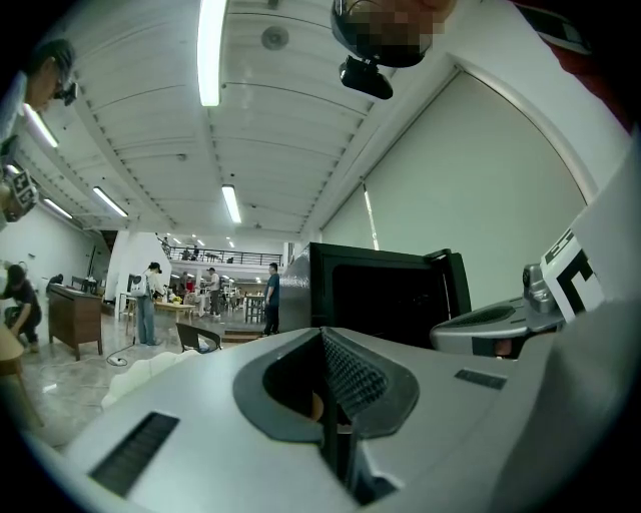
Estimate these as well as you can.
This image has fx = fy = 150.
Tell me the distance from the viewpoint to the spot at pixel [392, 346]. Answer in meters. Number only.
0.074
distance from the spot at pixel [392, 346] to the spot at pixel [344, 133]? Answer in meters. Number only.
2.407
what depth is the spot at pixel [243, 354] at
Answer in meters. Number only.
0.065
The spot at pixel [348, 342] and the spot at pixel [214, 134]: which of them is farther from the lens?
spot at pixel [214, 134]
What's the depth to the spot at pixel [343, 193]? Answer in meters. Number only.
2.614
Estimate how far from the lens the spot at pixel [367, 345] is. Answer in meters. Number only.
0.076
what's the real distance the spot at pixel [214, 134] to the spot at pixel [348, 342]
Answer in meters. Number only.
2.714
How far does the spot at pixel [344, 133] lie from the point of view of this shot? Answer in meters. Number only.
1.727
